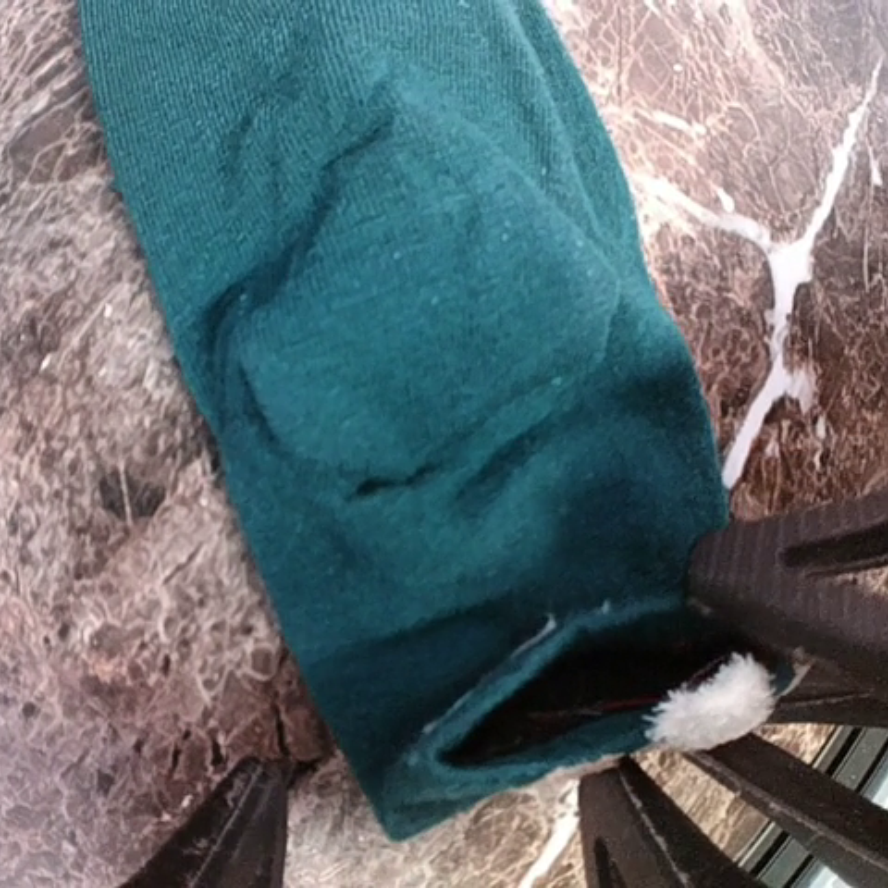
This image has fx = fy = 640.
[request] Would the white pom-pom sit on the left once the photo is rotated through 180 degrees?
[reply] yes
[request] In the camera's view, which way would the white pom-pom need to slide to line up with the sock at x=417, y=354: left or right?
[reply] left
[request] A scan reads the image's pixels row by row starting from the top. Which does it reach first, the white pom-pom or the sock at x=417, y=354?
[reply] the sock
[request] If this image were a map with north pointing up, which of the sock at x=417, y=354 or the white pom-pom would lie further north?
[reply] the sock
